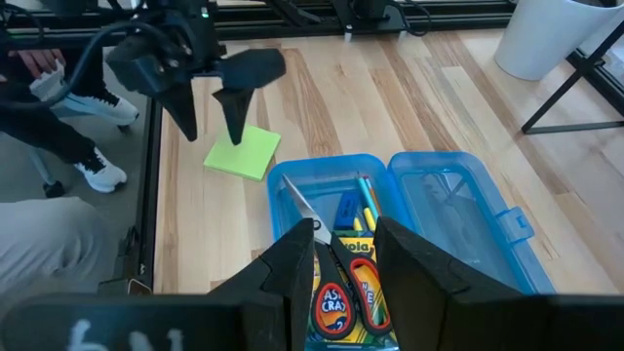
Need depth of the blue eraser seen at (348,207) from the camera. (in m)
0.367 meters
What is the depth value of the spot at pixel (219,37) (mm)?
537 millimeters
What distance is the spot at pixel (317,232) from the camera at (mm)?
318 millimeters
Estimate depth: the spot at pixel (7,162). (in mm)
1282 millimeters
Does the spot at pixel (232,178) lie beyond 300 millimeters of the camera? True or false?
True
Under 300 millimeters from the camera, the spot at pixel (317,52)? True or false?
False
